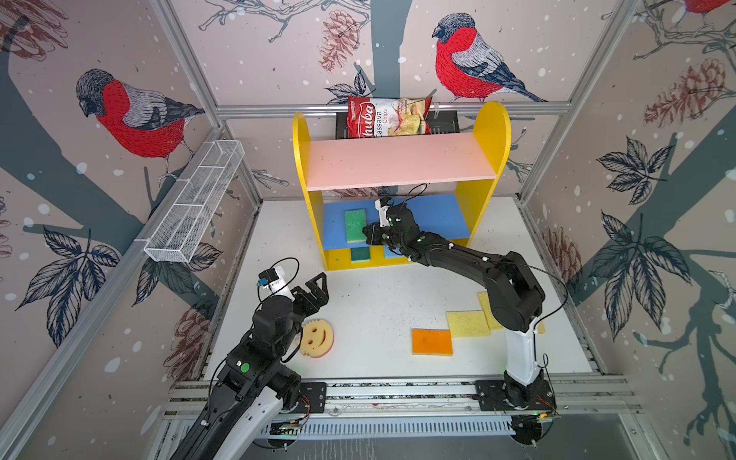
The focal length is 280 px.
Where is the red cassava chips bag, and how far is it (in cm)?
(368, 118), 88.3 cm
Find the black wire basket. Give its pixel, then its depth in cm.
(441, 121), 95.0 cm
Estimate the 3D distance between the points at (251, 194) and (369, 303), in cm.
71.2
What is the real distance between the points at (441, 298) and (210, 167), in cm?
86.1
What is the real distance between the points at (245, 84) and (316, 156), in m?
0.391
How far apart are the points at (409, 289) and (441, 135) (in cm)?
51.6
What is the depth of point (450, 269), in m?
0.634
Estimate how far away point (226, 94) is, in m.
0.920
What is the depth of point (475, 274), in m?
0.562
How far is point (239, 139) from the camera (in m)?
1.046
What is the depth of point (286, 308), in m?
0.531
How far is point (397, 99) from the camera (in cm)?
87.2
